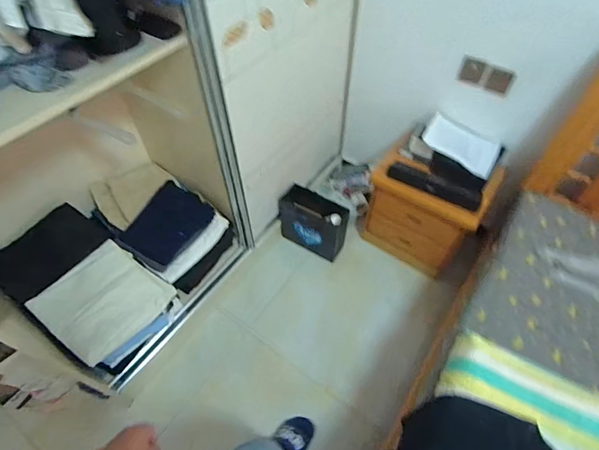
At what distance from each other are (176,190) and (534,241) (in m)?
1.47

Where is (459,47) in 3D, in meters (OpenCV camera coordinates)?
(0.736, -0.815, 1.651)

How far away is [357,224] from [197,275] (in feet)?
2.96

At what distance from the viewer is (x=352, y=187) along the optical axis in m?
2.16

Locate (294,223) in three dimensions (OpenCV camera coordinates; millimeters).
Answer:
(-23, -9, 1860)

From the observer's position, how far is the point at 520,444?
34.48 inches

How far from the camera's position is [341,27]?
153.6 centimetres

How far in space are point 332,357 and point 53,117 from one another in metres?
1.59

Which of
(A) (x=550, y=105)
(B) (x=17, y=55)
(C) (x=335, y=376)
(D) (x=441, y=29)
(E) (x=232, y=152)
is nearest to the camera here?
(B) (x=17, y=55)

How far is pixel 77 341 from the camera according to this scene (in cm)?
130.7

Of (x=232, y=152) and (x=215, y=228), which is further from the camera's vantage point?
(x=215, y=228)

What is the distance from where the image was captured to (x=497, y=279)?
1214 mm

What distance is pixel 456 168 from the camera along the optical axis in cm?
162.9

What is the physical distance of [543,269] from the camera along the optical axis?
127.5 centimetres

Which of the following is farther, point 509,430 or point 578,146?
point 578,146

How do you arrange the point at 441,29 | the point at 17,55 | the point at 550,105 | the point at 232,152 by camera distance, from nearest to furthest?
the point at 17,55 < the point at 232,152 < the point at 550,105 < the point at 441,29

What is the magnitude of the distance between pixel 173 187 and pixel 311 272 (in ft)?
2.74

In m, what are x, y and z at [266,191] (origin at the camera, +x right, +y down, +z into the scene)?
(-0.158, -0.160, 1.719)

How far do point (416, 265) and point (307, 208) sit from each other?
0.64 m

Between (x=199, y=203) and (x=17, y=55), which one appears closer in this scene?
(x=17, y=55)

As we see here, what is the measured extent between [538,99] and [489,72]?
22.4 centimetres

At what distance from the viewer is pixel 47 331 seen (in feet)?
4.33

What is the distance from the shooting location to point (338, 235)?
1789mm
